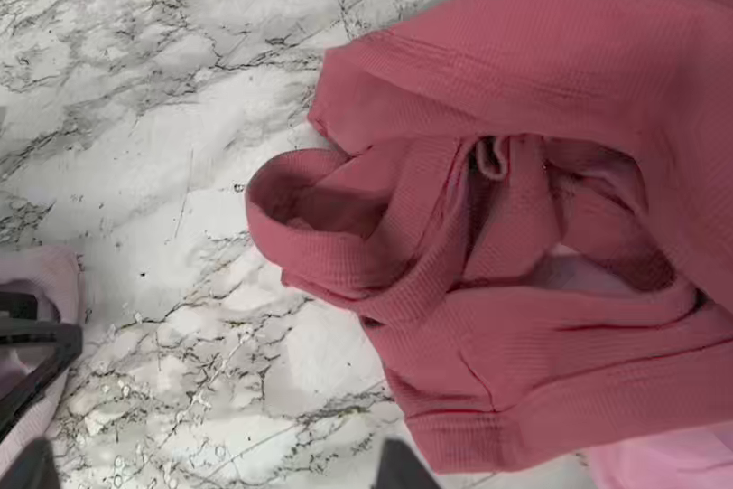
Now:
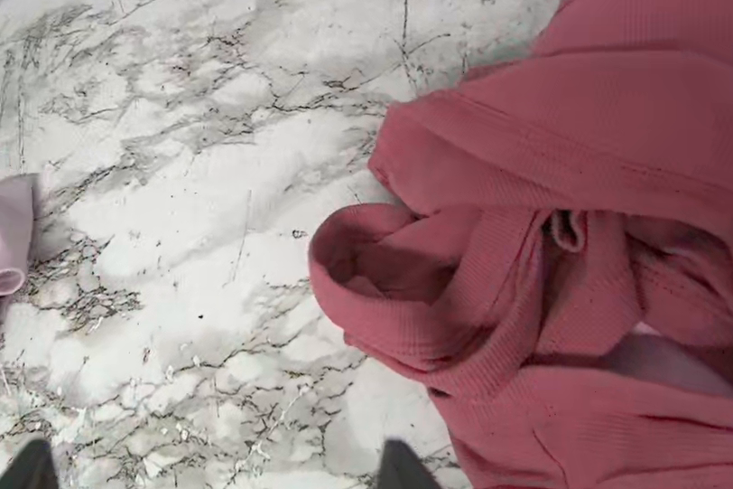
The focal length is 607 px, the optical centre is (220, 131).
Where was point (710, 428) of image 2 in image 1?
[619, 329]
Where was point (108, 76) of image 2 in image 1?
[51, 43]
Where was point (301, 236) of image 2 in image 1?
[242, 187]
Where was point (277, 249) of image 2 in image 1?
[219, 204]
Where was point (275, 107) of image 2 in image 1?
[218, 66]
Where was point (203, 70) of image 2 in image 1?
[147, 34]
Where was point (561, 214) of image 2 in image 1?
[486, 142]
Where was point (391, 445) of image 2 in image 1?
on the gripper
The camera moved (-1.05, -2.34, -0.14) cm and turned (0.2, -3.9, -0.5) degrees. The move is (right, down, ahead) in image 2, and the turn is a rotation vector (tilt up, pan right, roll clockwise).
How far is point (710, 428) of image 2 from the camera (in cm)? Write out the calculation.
Same point in image 1: (619, 329)
Lens distortion: small, but non-square pixels can throw off triangulation
Estimated depth ≈ 17.8 cm
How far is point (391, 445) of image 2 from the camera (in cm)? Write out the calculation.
Same point in image 1: it moves with the camera, so can't triangulate
Estimated depth ≈ 9.1 cm
